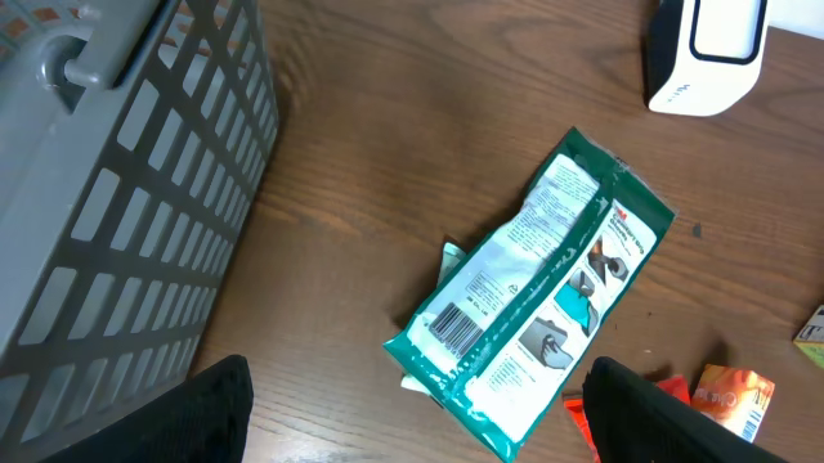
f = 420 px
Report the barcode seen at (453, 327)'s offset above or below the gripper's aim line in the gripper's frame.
Down 14.6 centimetres.
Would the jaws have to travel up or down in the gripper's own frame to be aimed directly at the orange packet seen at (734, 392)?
Down.
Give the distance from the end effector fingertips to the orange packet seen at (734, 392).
38.6 centimetres.
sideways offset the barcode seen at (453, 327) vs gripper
Right 3.1 centimetres.
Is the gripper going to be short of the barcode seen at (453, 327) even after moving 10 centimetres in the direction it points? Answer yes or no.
Yes.
